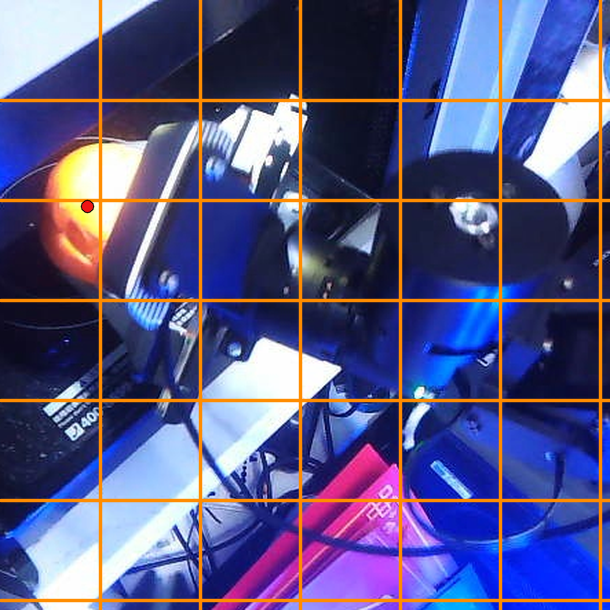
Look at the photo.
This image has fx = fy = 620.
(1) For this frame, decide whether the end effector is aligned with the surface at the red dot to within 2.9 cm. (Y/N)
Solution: N.
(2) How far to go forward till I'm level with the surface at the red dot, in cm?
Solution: About 23 cm.
